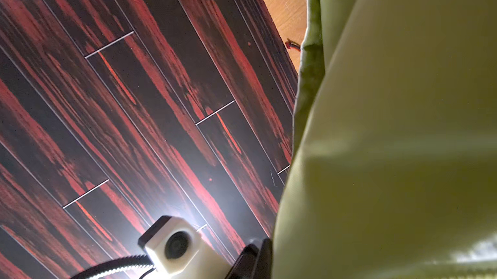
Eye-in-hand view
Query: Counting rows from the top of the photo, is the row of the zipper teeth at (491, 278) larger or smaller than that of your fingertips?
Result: larger
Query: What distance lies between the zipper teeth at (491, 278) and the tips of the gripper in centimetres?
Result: 7.2 centimetres
